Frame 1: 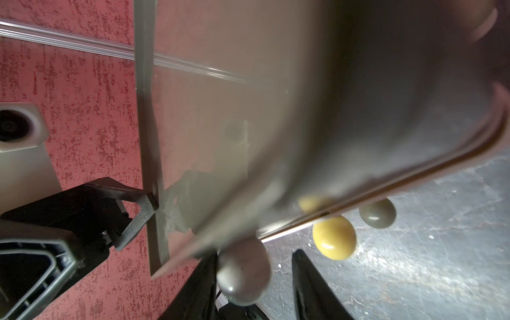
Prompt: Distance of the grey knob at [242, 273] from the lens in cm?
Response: roughly 8.1cm

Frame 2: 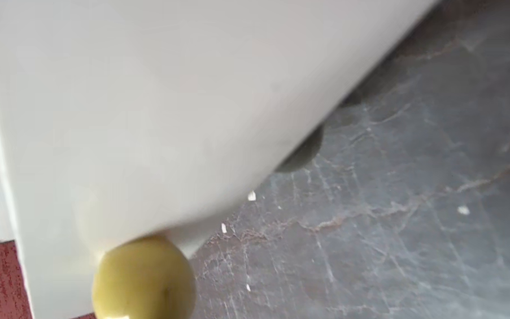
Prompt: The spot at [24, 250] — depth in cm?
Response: roughly 10.3cm

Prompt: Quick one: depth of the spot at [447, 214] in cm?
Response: roughly 14.6cm

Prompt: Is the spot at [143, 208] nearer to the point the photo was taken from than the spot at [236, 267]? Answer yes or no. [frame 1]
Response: no

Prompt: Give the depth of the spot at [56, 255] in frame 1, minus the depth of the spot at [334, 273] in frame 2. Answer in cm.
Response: -9.1cm

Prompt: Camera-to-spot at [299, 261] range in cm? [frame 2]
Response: roughly 21.5cm

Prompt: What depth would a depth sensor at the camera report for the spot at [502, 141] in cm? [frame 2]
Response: roughly 13.1cm

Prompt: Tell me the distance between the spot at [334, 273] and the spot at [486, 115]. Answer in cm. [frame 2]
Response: roughly 9.4cm

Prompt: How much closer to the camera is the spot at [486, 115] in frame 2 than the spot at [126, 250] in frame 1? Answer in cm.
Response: 46.9cm

